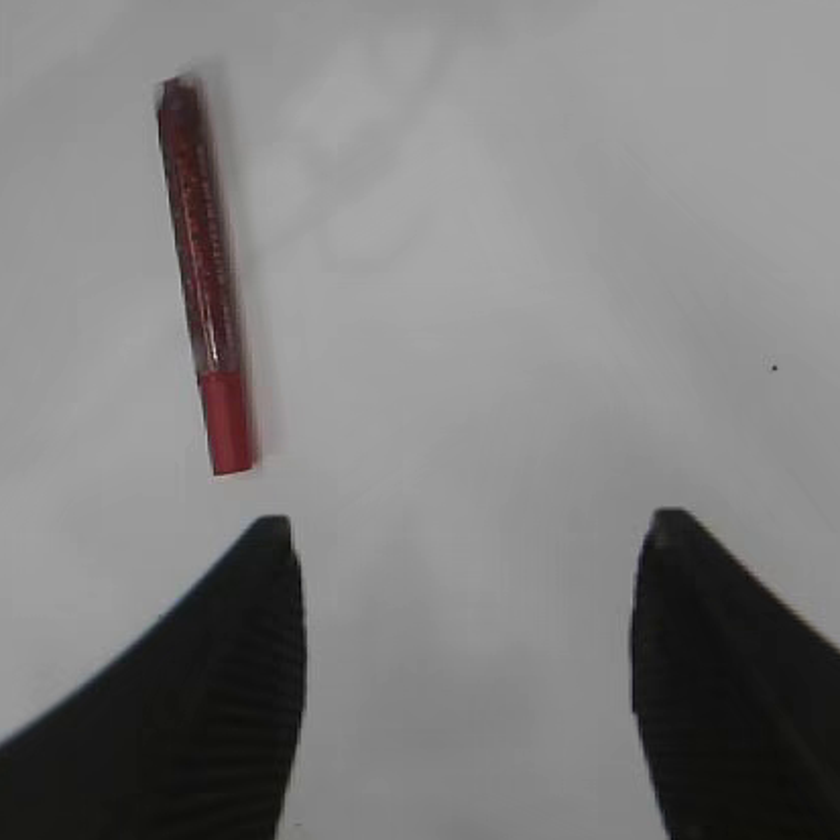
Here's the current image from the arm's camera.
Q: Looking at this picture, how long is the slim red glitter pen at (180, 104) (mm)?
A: About 128mm, I think.
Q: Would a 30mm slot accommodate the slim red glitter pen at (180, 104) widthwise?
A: yep
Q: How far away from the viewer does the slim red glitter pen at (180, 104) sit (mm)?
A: 322mm from the camera.
